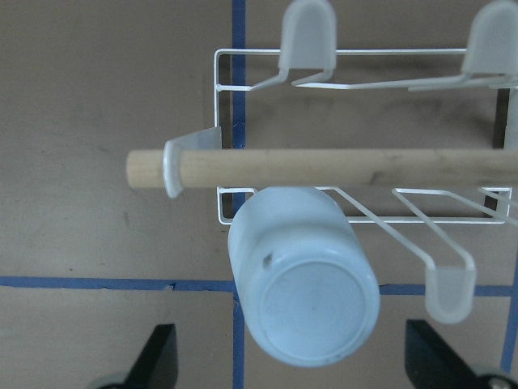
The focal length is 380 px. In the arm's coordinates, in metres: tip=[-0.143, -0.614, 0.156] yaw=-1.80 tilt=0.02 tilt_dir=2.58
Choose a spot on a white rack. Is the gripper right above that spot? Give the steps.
White rack: pixel (305, 32)
Where the gripper would land: (288, 330)
Error right in the picture: about 0.008 m
Error up in the picture: about 0.117 m
Picture right, in the arm's axes = (cos(yaw), sin(yaw)) = (cos(-1.80), sin(-1.80)) = (-0.227, -0.974)
Picture up, in the arm's axes = (-sin(yaw), cos(yaw)) = (0.974, -0.227)
Move = error right * picture right + error up * picture up = 0.008 * (-0.227, -0.974) + 0.117 * (0.974, -0.227) = (0.112, -0.034) m
Target = tip + move = (-0.143, -0.614) + (0.112, -0.034) = (-0.031, -0.648) m
Distance to move = sqrt(0.112^2 + (-0.034)^2) = 0.117 m
Lined up (within 0.02 m)? 0.117 >= 0.02, so no
